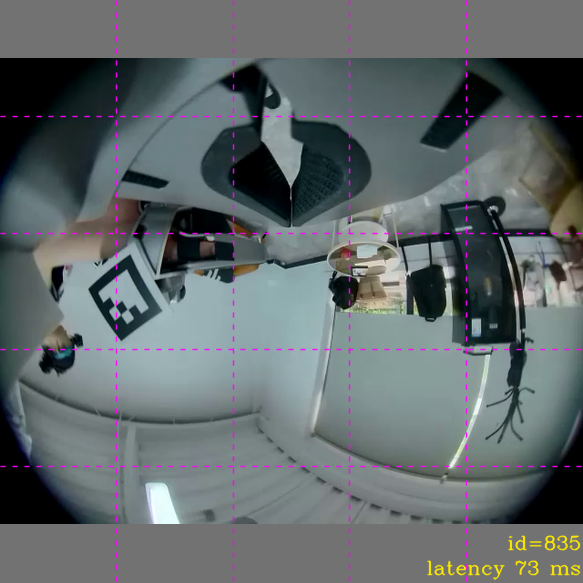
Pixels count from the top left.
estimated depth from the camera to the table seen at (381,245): 0.86 m.
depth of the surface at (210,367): 1.80 m.
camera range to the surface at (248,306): 2.29 m.
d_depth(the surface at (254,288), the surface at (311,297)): 0.34 m.
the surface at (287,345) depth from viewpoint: 2.13 m.
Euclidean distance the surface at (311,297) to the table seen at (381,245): 1.30 m.
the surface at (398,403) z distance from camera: 1.04 m.
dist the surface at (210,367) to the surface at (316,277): 2.15 m.
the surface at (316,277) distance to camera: 2.08 m.
